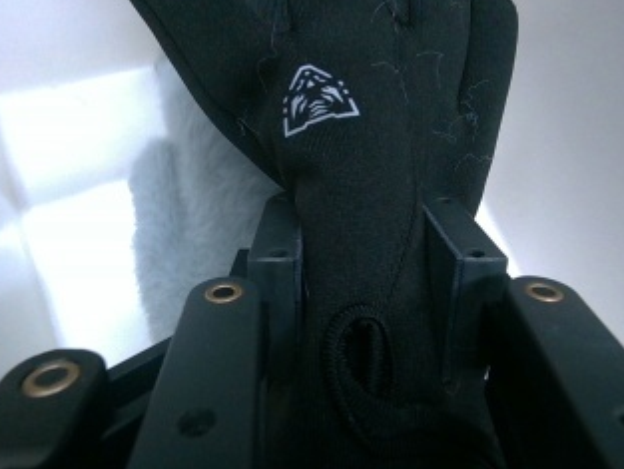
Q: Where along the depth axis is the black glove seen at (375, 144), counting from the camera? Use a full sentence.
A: The black glove seen at (375, 144) has a depth from the camera of 9.6 centimetres.
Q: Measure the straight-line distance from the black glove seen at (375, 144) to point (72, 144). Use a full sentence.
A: distance from the black glove seen at (375, 144) to point (72, 144) is roughly 17.2 centimetres
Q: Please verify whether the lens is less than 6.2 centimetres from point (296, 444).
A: No
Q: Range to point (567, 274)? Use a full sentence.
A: From the lens, point (567, 274) is about 22.4 centimetres away.
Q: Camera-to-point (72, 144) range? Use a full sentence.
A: Along the camera's viewing axis, point (72, 144) is 20.9 centimetres out.
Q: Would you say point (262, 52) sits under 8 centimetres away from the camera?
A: No
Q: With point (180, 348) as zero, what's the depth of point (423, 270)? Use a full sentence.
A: Point (423, 270) is farther from the camera than point (180, 348) by 2.9 centimetres.
